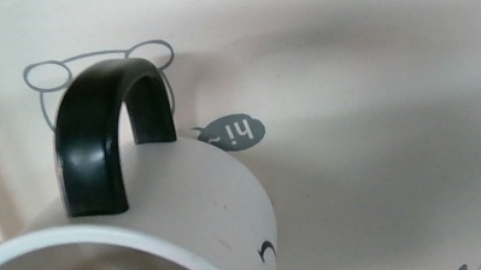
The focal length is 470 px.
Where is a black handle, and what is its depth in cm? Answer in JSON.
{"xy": [106, 133], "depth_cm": 11.4}
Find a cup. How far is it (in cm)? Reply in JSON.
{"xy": [172, 233], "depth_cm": 11.6}
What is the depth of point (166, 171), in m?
0.146
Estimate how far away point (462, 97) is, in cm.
19.5
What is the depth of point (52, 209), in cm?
13.1
